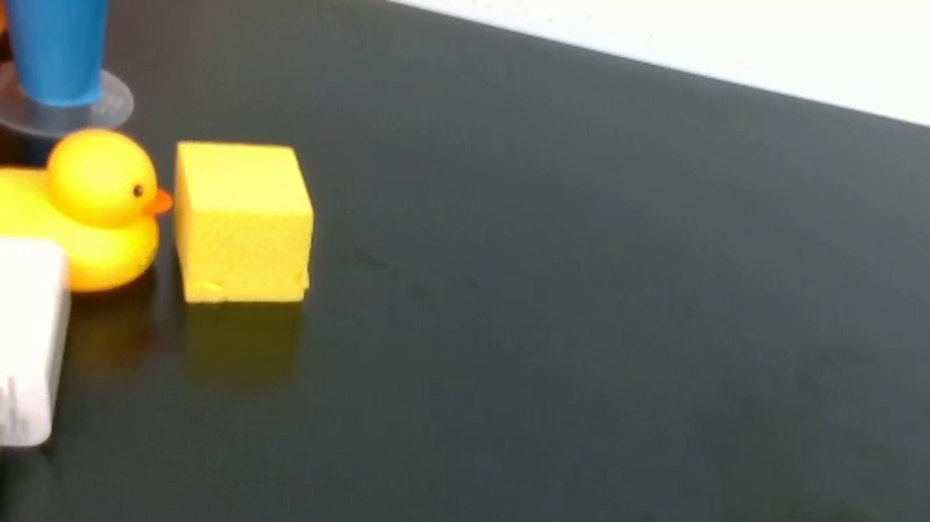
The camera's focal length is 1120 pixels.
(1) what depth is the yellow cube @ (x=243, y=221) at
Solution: 43.3 cm
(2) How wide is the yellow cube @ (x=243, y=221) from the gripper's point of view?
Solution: 5.2 cm
